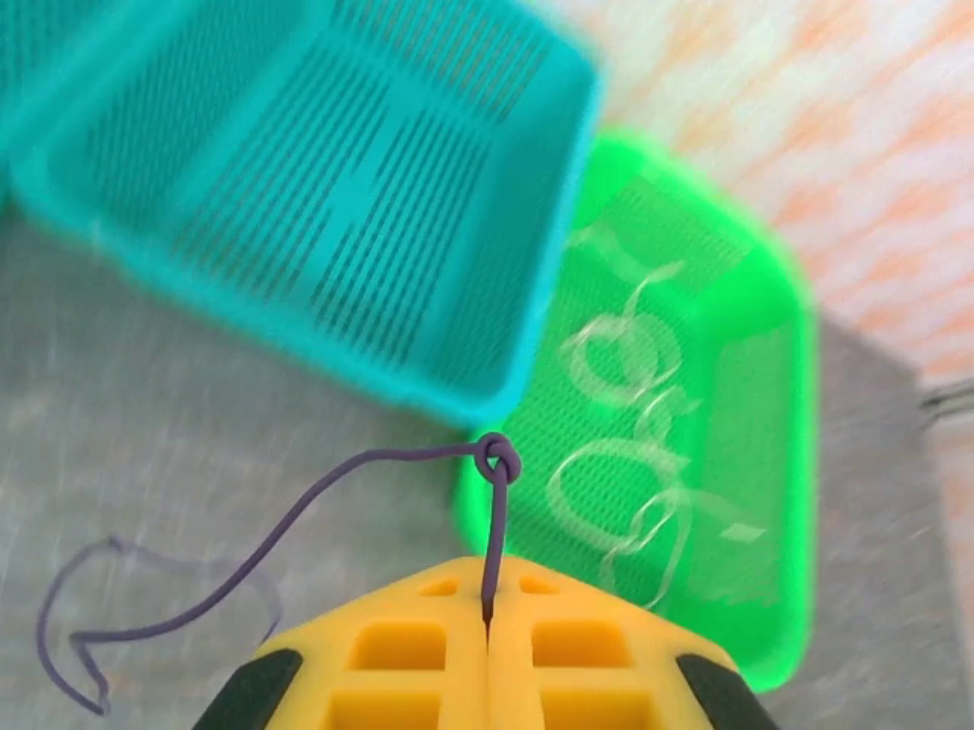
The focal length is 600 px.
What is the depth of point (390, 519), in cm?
38.4
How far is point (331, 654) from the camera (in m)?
0.064
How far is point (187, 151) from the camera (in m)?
0.378
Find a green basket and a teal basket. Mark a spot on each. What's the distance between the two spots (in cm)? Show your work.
Green basket: at (661, 429), depth ≈ 51.5 cm
Teal basket: at (340, 175), depth ≈ 44.9 cm
Offset across the image ≈ 32.8 cm
Depth offset = 51.5 - 44.9 = 6.6 cm
Total distance = √(offset across the image² + depth offset²) = √(32.8² + 6.6²) = 33.5 cm
